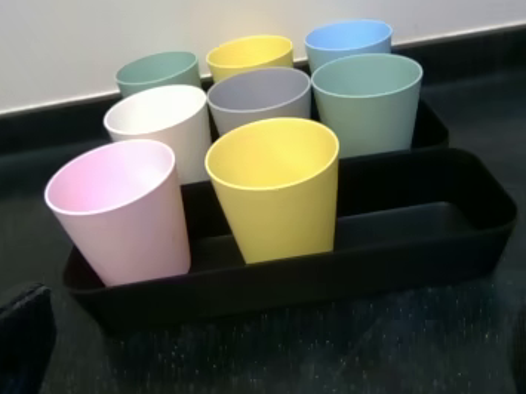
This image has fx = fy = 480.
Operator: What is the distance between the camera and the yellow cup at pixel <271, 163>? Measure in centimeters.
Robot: Roughly 31.8 centimeters.
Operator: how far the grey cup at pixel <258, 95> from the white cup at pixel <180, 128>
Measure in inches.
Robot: Approximately 3.3 inches.
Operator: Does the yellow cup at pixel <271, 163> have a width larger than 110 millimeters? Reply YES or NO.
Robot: NO.
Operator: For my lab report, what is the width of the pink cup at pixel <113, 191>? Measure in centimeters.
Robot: Something like 6.8 centimeters.
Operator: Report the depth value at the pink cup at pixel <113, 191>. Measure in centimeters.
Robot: About 31.8 centimeters from the camera.
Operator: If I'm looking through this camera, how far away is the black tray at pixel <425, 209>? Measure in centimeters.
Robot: The black tray at pixel <425, 209> sits about 34.6 centimeters away.
